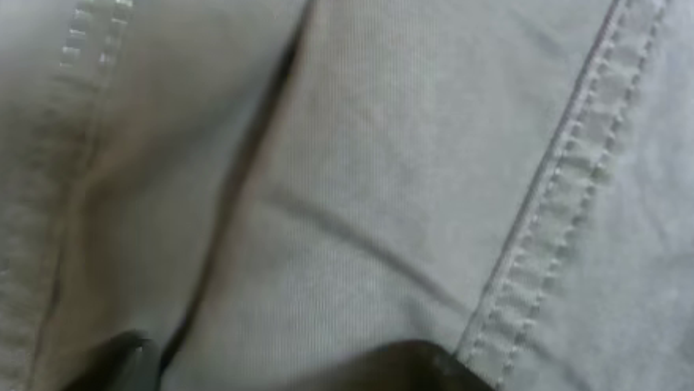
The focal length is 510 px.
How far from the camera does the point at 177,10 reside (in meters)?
0.090

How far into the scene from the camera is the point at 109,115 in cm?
8.4

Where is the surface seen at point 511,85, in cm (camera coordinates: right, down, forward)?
(3.0, -2.0, 9.8)

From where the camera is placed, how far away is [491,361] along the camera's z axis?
3.67 inches

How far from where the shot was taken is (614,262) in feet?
0.325

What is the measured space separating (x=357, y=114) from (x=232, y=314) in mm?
40

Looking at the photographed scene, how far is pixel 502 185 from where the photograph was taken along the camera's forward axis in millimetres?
94

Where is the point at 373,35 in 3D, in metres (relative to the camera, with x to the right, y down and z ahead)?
(0.005, -0.029, 0.094)

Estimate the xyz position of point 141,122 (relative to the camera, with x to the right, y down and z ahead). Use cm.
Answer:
(-3.5, -1.3, 8.4)

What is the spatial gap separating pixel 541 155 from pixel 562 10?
2.8 centimetres

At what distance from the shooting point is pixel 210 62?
0.089 m

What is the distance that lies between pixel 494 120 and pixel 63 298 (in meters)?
0.082

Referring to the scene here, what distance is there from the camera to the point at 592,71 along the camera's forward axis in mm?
100

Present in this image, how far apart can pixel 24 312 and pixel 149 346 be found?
2.2 cm

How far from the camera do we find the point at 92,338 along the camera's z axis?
84 mm

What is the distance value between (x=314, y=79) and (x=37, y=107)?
0.049 m

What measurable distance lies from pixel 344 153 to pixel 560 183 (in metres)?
0.041

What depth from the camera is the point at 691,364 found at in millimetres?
101
